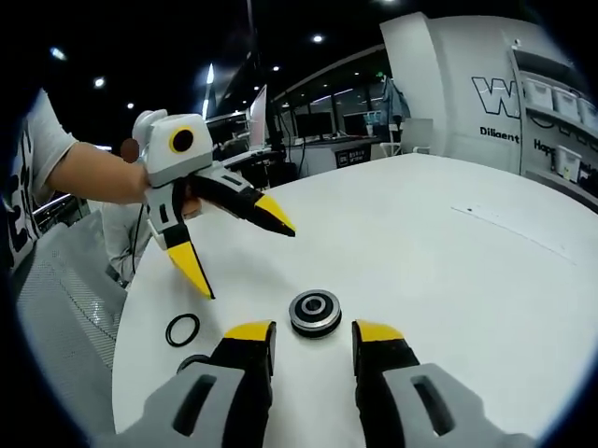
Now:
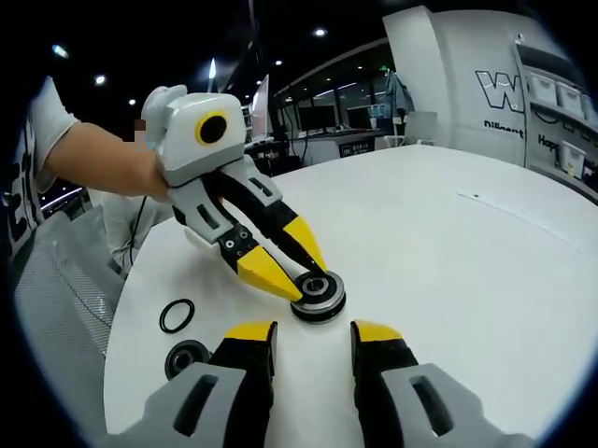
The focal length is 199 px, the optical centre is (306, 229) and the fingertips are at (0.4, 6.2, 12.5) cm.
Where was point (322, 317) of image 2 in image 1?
[320, 334]
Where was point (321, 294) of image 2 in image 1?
[319, 313]
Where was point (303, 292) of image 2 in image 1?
[302, 311]
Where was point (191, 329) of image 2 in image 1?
[197, 343]
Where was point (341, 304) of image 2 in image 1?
[337, 322]
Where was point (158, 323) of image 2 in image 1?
[164, 336]
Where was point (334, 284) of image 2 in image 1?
[331, 303]
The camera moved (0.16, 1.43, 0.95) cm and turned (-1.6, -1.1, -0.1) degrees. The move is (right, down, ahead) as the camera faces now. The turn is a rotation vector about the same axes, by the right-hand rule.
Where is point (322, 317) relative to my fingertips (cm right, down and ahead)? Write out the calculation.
Match in image 1: (320, 334)
Lens distortion: too large to triangulate
Depth by eye ≈ 12.7 cm
Right of the camera ≈ 1.1 cm
Down from the camera ≈ 6.1 cm
Offset = (right, down, depth) - fingertips = (1.1, 6.1, 12.7) - (0.4, 6.2, 12.5) = (0.7, -0.1, 0.2) cm
Is that point where the fingertips would close? yes
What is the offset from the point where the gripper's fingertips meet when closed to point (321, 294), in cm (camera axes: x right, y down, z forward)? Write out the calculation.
Match in image 1: (319, 313)
Lens distortion: too large to triangulate
Depth by eye ≈ 13.1 cm
Right of the camera ≈ 1.0 cm
Down from the camera ≈ 4.5 cm
Offset = (right, down, depth) - fingertips = (1.0, 4.5, 13.1) - (0.4, 6.2, 12.5) = (0.6, -1.7, 0.6) cm
Is that point where the fingertips would close? maybe
